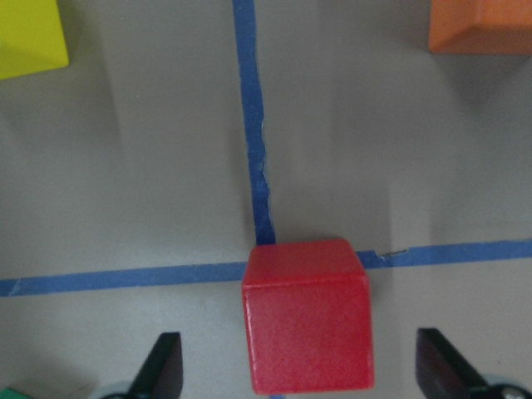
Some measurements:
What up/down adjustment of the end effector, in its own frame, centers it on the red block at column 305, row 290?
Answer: Up 0.9 in.
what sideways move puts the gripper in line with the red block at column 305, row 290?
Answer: Right 0.1 in.
